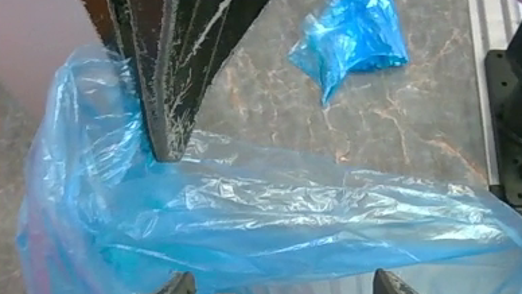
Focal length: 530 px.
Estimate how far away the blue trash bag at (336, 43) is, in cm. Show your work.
Real size: about 13.2 cm
Opposite edges: (295, 64), (396, 13)
Size in pixels = sqrt((396 - 295)^2 + (64 - 13)^2) = 113 px
Depth = focal length * real size / size in pixels = 530 * 13.2 / 113 = 61.9 cm
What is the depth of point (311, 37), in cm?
60.3
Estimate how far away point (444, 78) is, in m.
0.605
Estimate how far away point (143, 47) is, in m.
0.151
